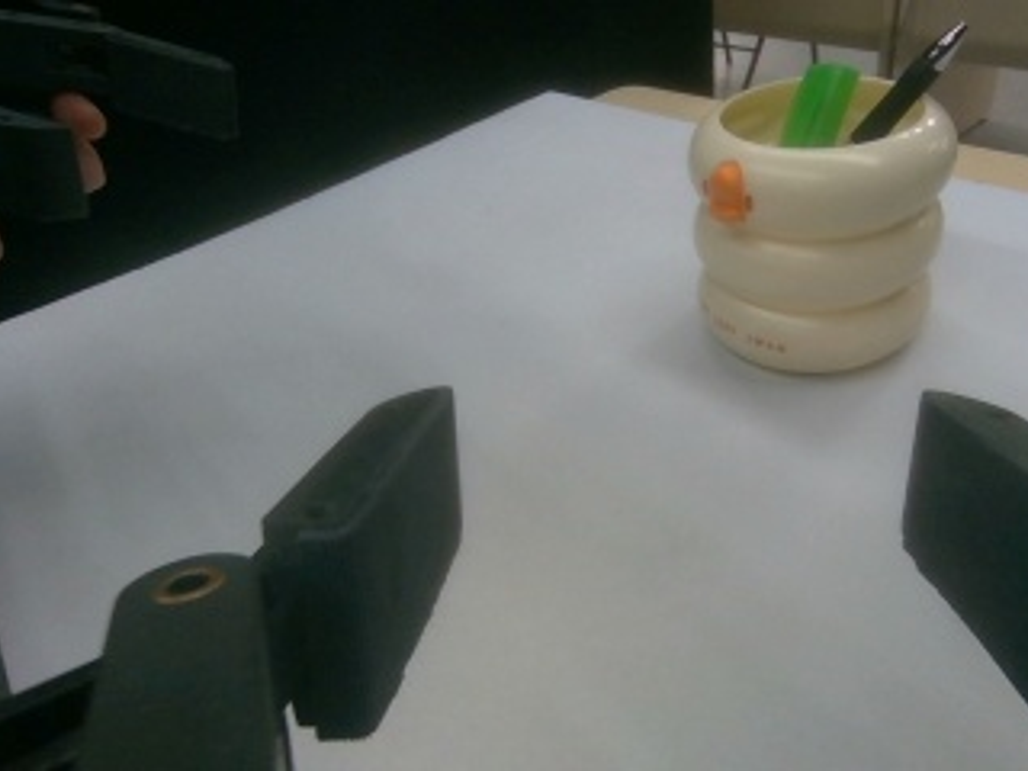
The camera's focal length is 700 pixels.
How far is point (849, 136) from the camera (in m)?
0.301
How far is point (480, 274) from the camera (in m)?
0.407
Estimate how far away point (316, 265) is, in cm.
44.1
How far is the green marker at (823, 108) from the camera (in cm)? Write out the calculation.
Real size: about 2.1 cm
Edges: (793, 99), (842, 115)
Size in pixels = sqrt((842 - 793)^2 + (115 - 99)^2) = 52 px
Distance = focal length * real size / size in pixels = 700 * 2.1 / 52 = 28.3 cm
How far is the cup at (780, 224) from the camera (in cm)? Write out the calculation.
Real size: about 9.4 cm
Edges: (697, 214), (936, 244)
Size in pixels = sqrt((936 - 697)^2 + (244 - 214)^2) = 241 px
Distance = focal length * real size / size in pixels = 700 * 9.4 / 241 = 27.3 cm
